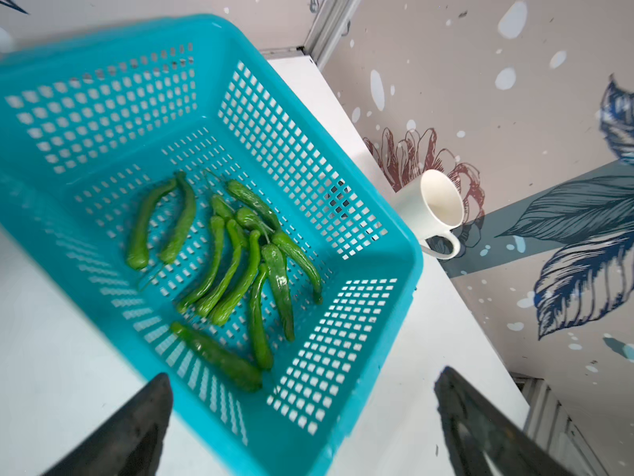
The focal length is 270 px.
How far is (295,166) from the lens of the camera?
328 millimetres

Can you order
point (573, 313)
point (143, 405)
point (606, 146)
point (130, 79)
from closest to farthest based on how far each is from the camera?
point (143, 405), point (130, 79), point (606, 146), point (573, 313)

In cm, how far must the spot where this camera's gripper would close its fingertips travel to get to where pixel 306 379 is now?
17.8

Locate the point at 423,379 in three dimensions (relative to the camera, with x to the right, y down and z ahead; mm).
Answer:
(148, 185, 388)

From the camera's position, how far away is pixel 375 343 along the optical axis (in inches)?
9.64

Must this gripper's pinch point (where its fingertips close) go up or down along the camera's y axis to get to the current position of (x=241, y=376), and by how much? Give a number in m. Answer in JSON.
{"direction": "down", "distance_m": 0.077}

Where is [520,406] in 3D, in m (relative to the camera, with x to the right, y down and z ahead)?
(0.334, 0.259, 0.467)

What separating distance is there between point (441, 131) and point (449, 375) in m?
0.448

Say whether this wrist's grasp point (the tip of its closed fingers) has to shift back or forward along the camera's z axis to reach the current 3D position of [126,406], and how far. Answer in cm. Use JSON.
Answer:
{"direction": "back", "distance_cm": 2.3}

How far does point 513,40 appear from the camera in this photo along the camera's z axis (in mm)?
350

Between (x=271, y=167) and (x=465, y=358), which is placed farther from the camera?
(x=465, y=358)

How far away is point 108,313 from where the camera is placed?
15.7cm

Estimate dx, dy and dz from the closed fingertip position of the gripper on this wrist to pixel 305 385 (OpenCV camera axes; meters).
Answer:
(-0.005, 0.078, 0.152)

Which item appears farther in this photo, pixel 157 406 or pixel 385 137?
pixel 385 137

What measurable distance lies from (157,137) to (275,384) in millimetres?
291

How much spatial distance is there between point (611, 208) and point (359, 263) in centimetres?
32.3

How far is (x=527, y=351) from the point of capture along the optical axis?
517mm

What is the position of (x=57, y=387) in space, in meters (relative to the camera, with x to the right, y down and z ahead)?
(-0.212, 0.115, 0.205)

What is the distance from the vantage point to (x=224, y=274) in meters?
0.286

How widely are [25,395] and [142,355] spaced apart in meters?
0.135

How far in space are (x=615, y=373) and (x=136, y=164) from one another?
723mm

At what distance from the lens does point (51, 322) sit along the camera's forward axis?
0.704 feet

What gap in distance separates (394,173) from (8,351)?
0.570m

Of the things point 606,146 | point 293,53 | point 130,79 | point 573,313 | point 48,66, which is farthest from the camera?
point 293,53

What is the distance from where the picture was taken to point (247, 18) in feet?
1.315

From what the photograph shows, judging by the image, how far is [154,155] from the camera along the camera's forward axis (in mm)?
298

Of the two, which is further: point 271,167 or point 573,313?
point 573,313
